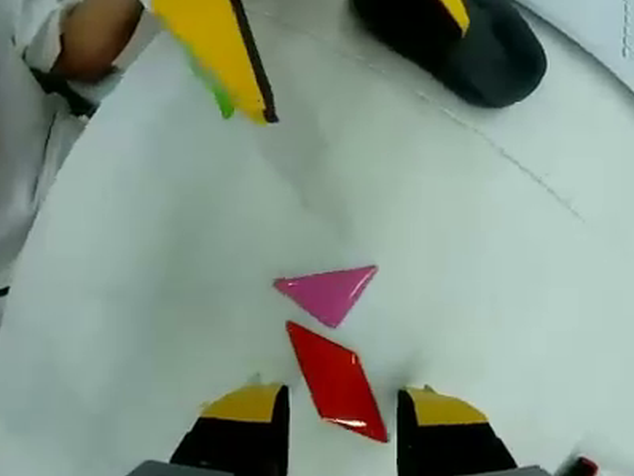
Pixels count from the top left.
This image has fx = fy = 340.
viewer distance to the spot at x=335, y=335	12.6 centimeters.
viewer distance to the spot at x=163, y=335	13.1 centimeters.
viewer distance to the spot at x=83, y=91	34.7 centimeters.
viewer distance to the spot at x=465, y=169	12.9 centimeters.
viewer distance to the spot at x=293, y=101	13.8 centimeters.
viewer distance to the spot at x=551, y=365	11.7 centimeters.
